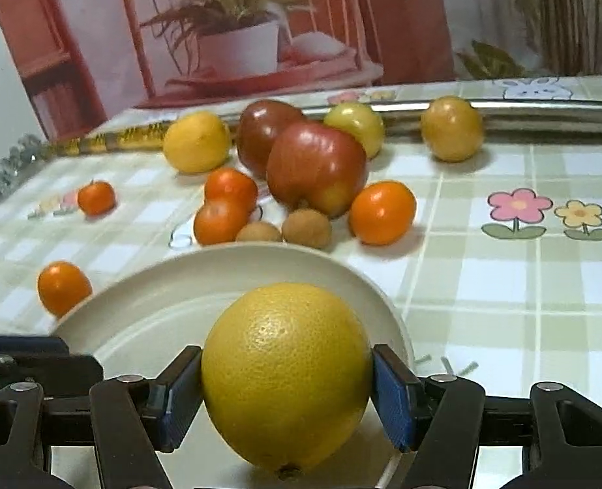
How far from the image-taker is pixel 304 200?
301 millimetres

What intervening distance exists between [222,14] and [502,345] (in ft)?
2.285

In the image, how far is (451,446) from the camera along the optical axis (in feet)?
0.236

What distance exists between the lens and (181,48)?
0.774 metres

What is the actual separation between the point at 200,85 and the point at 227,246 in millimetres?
621

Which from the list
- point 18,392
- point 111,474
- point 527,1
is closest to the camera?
point 111,474

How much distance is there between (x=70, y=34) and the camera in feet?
2.613

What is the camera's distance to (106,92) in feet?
2.829

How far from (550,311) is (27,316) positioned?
1.095 ft

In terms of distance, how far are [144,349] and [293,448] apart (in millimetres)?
155

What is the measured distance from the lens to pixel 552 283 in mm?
225

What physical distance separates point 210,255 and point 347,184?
0.093 metres

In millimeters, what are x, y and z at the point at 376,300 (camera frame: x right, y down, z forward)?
(33, 24, 210)

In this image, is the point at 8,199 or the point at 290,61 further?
the point at 290,61

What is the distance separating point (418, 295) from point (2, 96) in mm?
1437

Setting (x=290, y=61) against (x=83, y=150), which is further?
(x=290, y=61)

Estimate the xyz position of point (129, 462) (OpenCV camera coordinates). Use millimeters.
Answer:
(-26, 34, 67)

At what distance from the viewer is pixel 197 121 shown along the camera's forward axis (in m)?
0.405

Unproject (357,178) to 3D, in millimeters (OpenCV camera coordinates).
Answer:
(34, -40, 298)

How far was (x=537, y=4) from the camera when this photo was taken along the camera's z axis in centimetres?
57.4

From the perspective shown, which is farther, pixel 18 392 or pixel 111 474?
pixel 18 392

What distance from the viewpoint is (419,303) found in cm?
24.1

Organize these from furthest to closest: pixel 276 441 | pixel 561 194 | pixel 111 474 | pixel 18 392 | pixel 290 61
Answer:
1. pixel 290 61
2. pixel 561 194
3. pixel 276 441
4. pixel 18 392
5. pixel 111 474
